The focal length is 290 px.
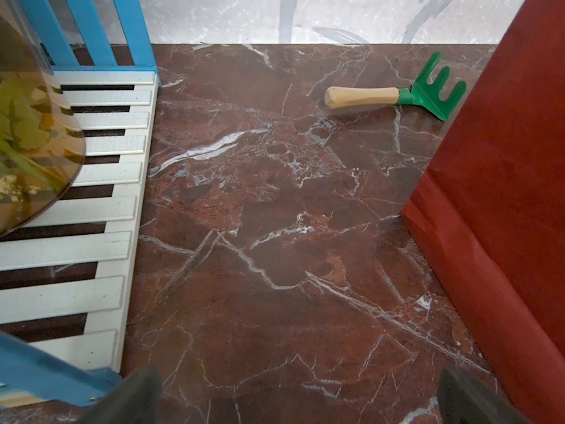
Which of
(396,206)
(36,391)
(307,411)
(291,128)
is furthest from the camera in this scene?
(291,128)

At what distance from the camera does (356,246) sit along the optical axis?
0.239 m

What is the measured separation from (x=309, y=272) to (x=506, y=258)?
12.6 cm

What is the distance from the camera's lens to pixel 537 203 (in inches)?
5.39

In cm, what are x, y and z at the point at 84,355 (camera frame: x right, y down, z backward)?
(-11.0, 7.5, -16.8)

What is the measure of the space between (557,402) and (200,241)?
0.239m

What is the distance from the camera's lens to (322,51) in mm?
409

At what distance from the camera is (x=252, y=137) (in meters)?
0.303

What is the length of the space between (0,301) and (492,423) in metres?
0.244

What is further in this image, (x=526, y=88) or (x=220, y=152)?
(x=220, y=152)

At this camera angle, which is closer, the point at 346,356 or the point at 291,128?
the point at 346,356

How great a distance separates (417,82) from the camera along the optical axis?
0.370 meters

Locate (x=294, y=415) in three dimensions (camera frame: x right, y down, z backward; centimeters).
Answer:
(0.8, 11.3, -17.2)

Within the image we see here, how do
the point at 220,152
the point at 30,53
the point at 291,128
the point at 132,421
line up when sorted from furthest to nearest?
the point at 291,128 → the point at 220,152 → the point at 30,53 → the point at 132,421

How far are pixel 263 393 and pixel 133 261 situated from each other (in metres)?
0.119

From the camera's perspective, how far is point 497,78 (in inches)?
5.65

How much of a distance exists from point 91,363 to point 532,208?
244mm

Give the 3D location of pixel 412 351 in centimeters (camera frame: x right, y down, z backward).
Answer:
(8.9, 8.9, -19.6)

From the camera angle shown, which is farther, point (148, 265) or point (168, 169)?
point (168, 169)

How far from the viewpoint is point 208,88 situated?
1.121 feet

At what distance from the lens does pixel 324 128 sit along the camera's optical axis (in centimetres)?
31.9

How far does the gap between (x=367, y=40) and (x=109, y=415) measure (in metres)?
0.525

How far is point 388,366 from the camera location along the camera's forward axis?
190mm
